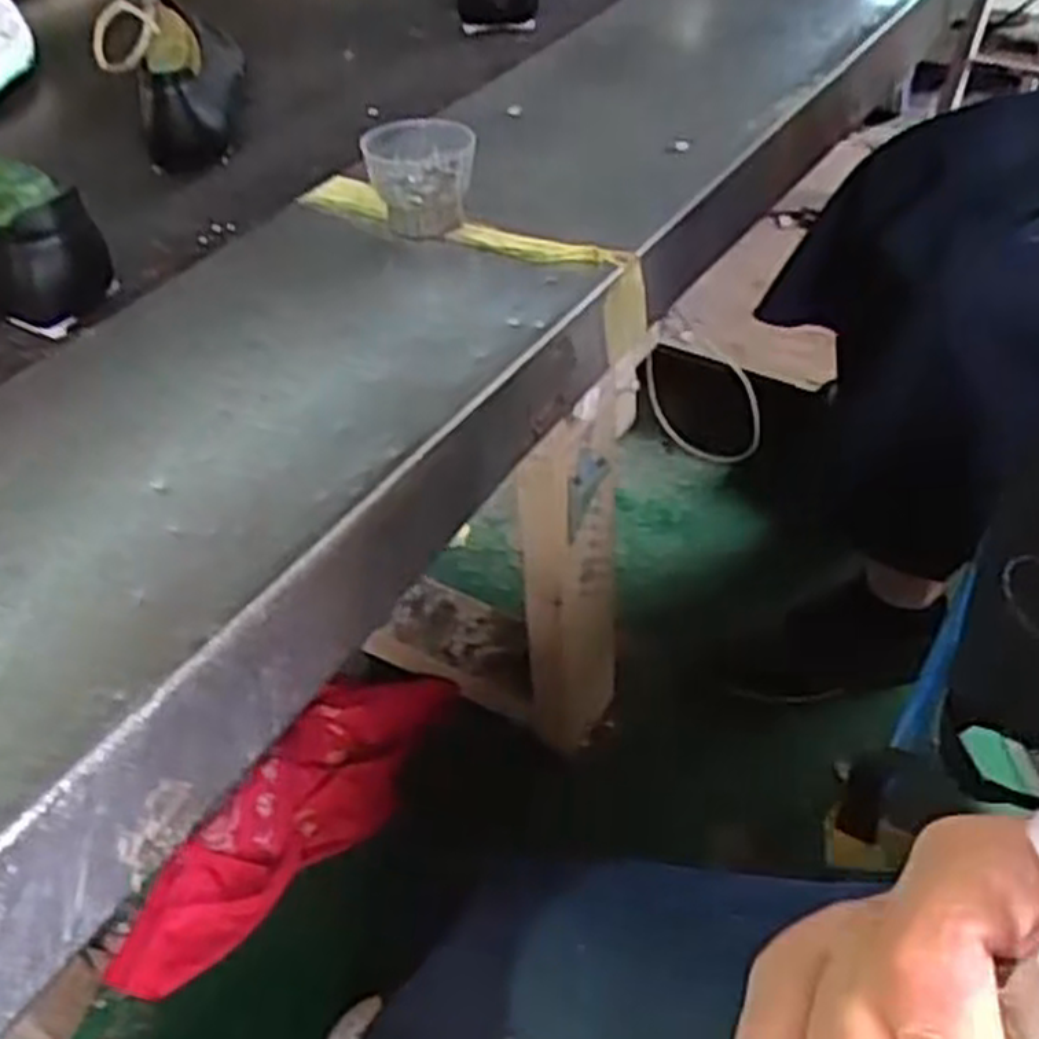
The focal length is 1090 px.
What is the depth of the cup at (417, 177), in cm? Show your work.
Edge pixels: (417, 118), (417, 239)
Physical size ~ 6.9 cm
Size in the image = 239 - 118 = 121 px
Depth = focal length * physical size / size in the image = 1090 * 6.9 / 121 = 62.2 cm
